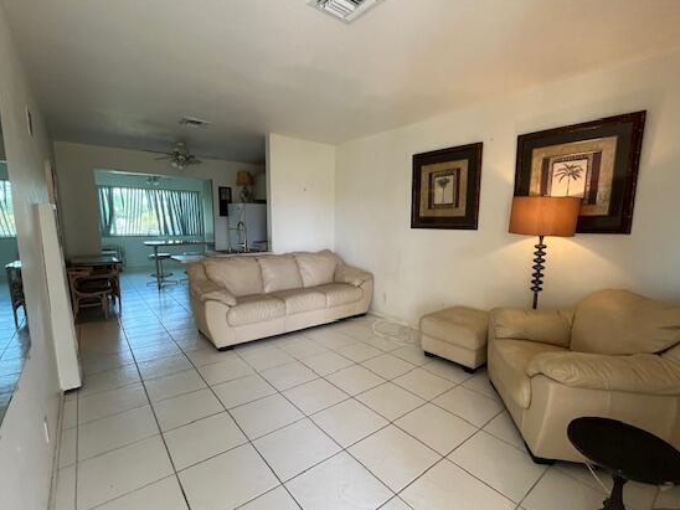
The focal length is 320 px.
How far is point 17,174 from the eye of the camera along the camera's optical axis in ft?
5.77

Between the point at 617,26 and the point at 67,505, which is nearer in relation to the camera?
the point at 67,505

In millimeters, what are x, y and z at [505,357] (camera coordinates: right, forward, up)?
(1109, 2085, -693)

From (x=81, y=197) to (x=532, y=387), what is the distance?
6.64m

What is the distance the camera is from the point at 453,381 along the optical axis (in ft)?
8.55

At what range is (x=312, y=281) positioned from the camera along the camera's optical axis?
426cm

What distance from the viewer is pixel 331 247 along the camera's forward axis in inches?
201

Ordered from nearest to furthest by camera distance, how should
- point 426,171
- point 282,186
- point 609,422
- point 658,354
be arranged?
point 609,422, point 658,354, point 426,171, point 282,186

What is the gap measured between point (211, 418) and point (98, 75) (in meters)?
2.82

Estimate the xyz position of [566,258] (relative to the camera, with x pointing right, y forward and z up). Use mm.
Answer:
(1859, 2591, -38)

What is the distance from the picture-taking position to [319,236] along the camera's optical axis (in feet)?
16.2

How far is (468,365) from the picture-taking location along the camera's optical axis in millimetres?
2692

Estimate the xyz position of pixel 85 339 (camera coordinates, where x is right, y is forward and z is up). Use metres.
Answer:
(-2.77, 3.49, -0.93)

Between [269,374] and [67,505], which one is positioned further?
[269,374]

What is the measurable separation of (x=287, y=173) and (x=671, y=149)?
381 cm

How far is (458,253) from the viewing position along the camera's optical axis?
340cm

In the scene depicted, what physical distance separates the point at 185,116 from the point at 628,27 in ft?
12.5

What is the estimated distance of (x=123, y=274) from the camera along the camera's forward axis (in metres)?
7.66

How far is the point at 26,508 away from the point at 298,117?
11.6 feet

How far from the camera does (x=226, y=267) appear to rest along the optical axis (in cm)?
371

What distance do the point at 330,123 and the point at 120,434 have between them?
3475mm

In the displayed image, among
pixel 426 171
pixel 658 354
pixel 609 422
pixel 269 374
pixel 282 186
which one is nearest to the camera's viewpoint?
pixel 609 422

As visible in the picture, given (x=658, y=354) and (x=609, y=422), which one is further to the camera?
(x=658, y=354)
